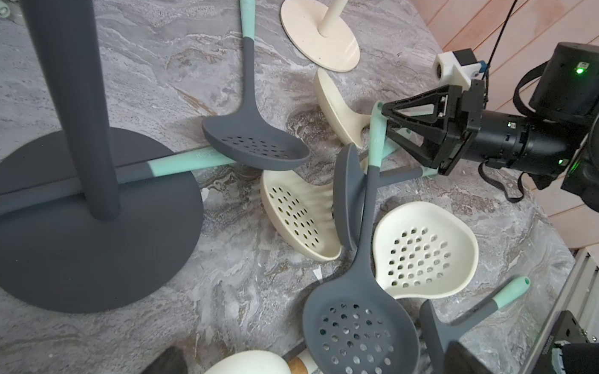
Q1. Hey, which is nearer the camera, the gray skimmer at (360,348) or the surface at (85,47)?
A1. surface at (85,47)

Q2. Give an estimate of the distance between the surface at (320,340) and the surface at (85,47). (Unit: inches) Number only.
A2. 9.0

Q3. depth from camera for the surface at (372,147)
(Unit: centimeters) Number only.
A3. 33.1

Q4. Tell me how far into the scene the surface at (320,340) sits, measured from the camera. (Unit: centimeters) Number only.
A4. 23.5

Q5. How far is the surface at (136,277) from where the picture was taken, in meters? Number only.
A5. 0.216

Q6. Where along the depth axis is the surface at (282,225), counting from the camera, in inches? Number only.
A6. 8.7

